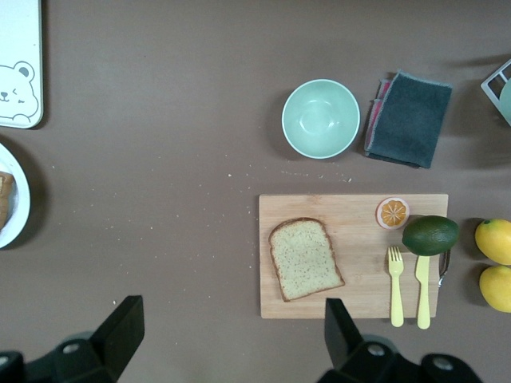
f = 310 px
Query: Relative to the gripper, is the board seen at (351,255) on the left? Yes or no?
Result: No
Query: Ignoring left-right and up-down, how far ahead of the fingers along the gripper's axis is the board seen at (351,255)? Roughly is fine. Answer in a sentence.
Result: The axial distance from the jaws to the board seen at (351,255) is 38 cm.
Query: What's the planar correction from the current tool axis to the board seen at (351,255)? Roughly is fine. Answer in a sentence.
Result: The alignment correction needed for the board seen at (351,255) in the gripper's frame is 18 cm to the right and 10 cm down.
